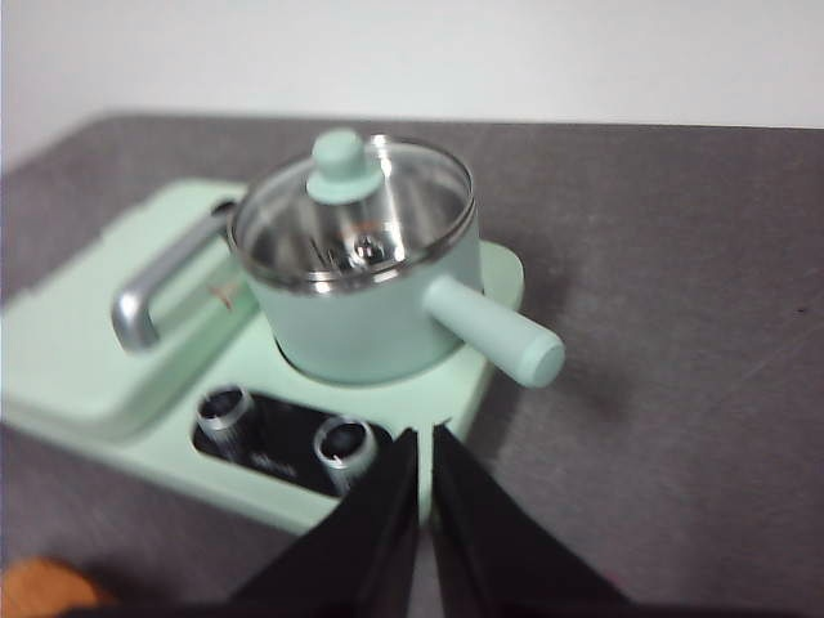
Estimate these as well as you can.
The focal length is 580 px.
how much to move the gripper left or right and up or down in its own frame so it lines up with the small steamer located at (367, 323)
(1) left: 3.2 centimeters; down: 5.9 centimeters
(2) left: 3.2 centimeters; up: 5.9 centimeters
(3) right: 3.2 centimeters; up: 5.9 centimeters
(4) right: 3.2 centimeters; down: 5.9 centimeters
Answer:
1
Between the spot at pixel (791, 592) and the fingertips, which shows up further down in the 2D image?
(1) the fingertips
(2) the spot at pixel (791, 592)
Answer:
2
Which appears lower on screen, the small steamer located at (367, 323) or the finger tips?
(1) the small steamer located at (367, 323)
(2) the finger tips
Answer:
2
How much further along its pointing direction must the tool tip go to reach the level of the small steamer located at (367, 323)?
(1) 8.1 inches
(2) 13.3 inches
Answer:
1
